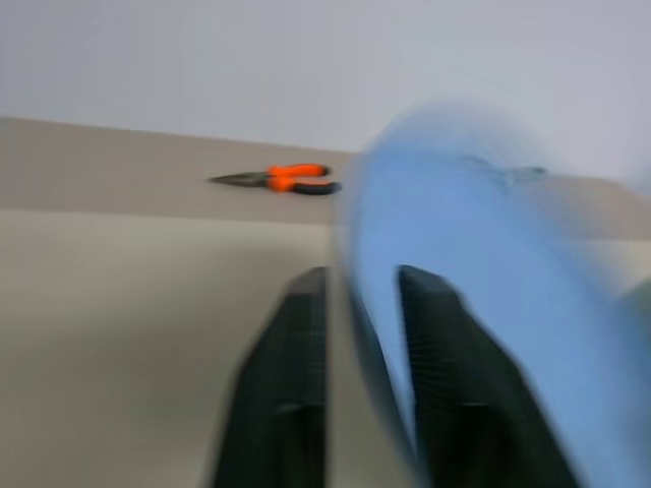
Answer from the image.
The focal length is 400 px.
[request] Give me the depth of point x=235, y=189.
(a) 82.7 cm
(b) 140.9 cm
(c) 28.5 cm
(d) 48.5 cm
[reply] (d)
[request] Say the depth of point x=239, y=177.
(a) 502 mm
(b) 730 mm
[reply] (a)
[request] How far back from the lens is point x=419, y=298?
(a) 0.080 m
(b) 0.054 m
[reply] (a)
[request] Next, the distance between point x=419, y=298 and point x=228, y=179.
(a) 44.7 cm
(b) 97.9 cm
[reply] (a)
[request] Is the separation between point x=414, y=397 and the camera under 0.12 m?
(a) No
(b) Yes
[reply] (b)
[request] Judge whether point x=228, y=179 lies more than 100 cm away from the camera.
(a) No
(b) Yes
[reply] (a)
